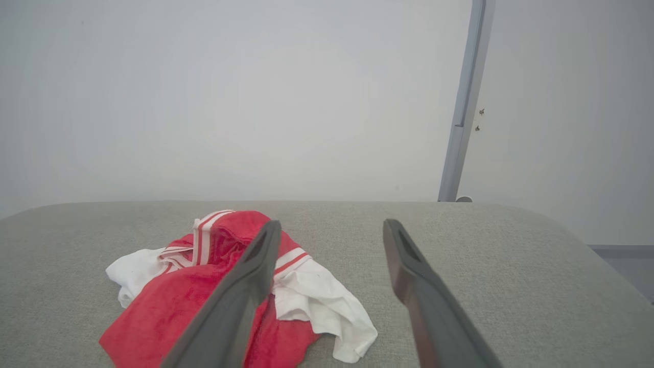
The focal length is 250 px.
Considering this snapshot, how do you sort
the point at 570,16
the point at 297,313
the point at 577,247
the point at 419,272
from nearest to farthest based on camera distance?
the point at 419,272 → the point at 297,313 → the point at 577,247 → the point at 570,16

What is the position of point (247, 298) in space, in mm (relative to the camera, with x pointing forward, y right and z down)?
(72, -23, 33)

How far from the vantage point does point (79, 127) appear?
0.580 m

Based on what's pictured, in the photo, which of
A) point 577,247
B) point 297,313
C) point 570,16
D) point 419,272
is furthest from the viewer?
point 570,16

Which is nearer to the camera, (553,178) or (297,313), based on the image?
(297,313)

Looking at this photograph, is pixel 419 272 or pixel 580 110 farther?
pixel 580 110

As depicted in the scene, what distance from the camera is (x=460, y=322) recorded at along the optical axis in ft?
0.204

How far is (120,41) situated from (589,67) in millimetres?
977

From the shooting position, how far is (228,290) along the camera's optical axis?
7.1 cm

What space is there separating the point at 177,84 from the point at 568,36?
80.9cm

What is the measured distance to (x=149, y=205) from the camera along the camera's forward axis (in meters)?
0.486

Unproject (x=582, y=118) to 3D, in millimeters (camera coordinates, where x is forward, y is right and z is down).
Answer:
(537, 569, -143)

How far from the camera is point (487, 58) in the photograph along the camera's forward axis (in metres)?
0.503

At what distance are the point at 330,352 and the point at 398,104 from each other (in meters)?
0.465

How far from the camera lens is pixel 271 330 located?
7.83 inches

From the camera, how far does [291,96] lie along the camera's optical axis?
1.742 feet

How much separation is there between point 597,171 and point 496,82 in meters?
0.355

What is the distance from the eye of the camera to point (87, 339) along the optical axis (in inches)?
8.96

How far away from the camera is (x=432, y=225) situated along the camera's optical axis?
366 millimetres

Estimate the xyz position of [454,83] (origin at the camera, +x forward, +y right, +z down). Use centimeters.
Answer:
(50.8, 26.0, -20.1)

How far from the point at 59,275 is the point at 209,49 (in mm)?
448

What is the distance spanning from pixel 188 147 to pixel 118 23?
0.280m

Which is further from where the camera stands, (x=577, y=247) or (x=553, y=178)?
(x=553, y=178)
